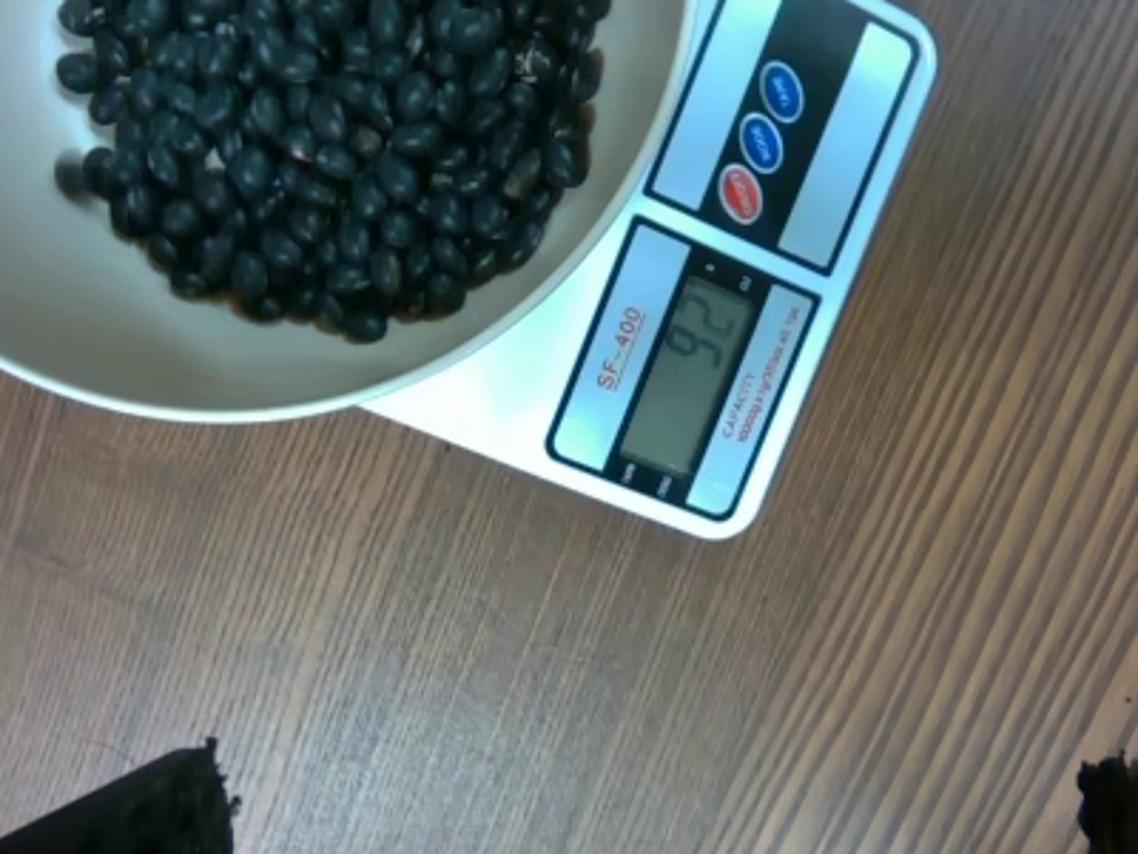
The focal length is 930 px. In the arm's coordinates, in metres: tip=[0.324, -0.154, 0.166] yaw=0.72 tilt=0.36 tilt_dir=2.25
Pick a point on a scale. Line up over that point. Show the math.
Scale: pixel (635, 394)
Going straight down, the gripper lands at: (666, 537)
Error right in the picture ≈ -0.008 m
Error up in the picture ≈ 0.042 m
Picture right, in the arm's axes = (cos(yaw), sin(yaw)) = (cos(0.72), sin(0.72)) = (0.752, 0.659)
Picture up, in the arm's axes = (-sin(yaw), cos(yaw)) = (-0.659, 0.752)
Move = error right * picture right + error up * picture up = -0.008 * (0.752, 0.659) + 0.042 * (-0.659, 0.752) = (-0.034, 0.026) m
New position = tip + move = (0.324, -0.154) + (-0.034, 0.026) = (0.290, -0.128) m
Distance to move = sqrt((-0.034)^2 + 0.026^2) = 0.043 m
Already lined up (within 0.02 m)? 0.043 >= 0.02, so no
